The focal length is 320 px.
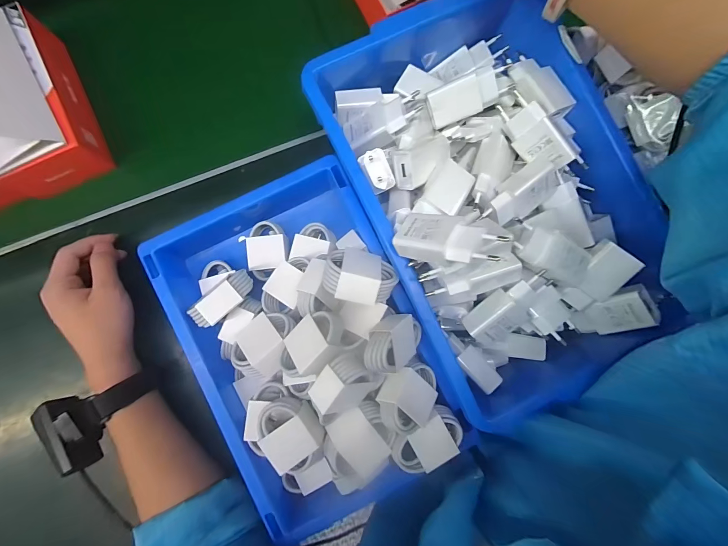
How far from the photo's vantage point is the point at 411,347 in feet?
0.95

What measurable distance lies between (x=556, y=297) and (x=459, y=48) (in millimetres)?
284

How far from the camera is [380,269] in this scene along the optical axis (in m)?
0.29

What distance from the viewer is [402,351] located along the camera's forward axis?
283 mm

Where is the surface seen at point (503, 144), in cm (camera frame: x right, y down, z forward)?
(13.5, -12.4, 31.3)

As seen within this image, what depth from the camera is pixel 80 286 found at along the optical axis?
12.33 inches

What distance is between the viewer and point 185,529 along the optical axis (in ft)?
0.94

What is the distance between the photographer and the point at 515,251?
28.4 centimetres

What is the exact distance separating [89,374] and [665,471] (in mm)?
459

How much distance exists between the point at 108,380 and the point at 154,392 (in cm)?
4.3

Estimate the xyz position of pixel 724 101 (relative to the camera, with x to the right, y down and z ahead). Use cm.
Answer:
(23.2, -11.0, 20.8)

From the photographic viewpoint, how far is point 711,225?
0.21m

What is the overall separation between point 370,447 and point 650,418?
20.8 centimetres

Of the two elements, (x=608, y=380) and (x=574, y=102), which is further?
(x=574, y=102)

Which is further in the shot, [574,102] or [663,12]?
[574,102]

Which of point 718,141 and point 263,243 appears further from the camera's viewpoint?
point 263,243

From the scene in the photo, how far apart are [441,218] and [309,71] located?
179 millimetres

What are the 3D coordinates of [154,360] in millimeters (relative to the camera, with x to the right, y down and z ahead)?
(-226, 94, 349)

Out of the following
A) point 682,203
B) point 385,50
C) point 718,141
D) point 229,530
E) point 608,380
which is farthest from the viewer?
point 385,50

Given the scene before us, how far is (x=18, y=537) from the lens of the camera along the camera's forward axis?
0.35 meters

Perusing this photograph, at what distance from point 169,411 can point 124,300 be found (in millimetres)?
126

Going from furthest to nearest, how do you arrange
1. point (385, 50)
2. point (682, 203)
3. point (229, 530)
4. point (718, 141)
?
point (385, 50), point (229, 530), point (682, 203), point (718, 141)

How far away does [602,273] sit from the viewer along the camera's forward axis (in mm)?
290
